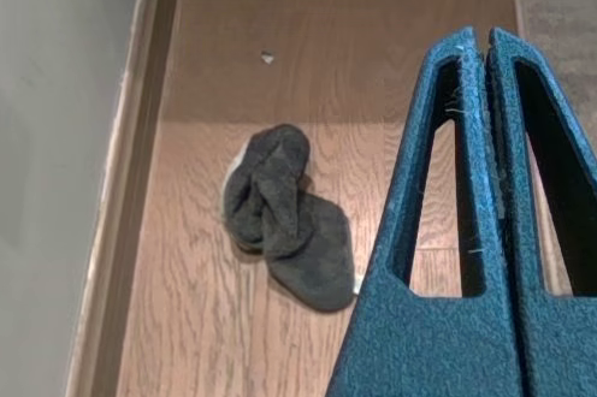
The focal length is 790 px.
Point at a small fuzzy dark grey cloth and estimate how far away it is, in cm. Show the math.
Position in the image: (288, 226)
Edge pixels: (248, 145), (329, 311)
Apparent size = √((329 - 248)² + (311 - 145)²) = 185 px
Real size ≈ 17.5 cm
Depth = focal length · real size / apparent size = 790 · 17.5 / 185 = 74.7 cm
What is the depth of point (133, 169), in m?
0.756
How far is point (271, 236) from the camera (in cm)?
72.7
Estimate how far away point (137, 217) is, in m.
0.773
